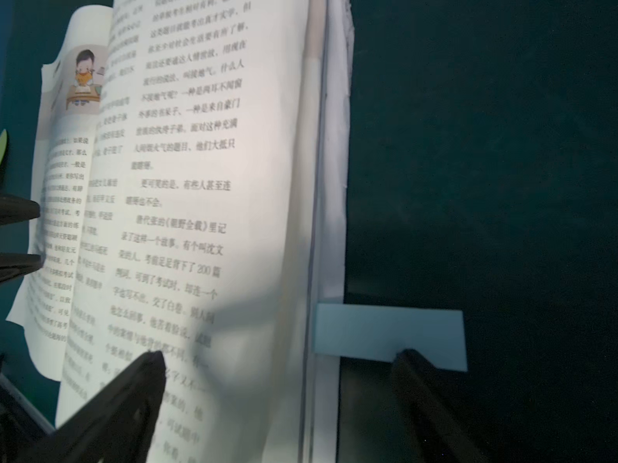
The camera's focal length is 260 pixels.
sideways and up-down fingertip shift to the exposed inner page at (178,286) (cm) = left by 4, up by 1
the light blue sticky note at (360,331) distance (gripper tips) (cm) = 4
the exposed inner page at (178,286) distance along gripper axis (cm) = 3
